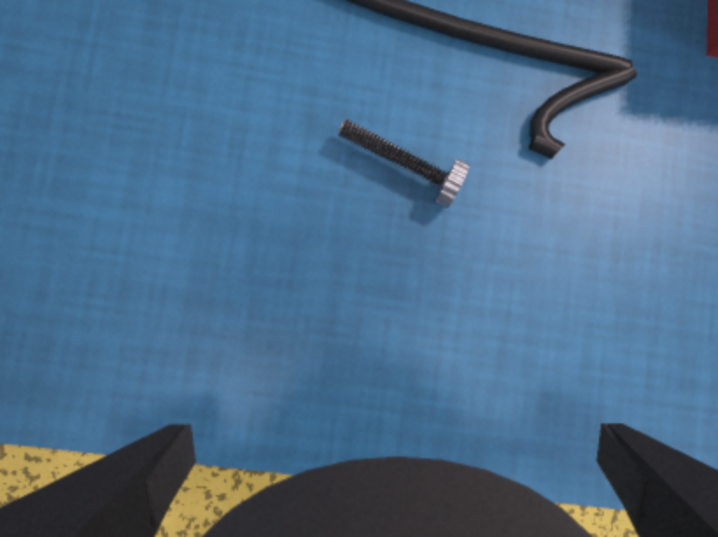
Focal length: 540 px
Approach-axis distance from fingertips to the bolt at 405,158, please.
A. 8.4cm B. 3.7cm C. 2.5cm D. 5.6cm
D
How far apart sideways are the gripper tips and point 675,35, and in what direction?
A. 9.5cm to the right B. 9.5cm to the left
A
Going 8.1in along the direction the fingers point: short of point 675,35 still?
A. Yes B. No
B
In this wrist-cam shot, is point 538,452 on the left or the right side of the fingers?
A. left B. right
B
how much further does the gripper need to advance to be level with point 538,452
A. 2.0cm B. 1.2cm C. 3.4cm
C
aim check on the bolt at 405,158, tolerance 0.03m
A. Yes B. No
B
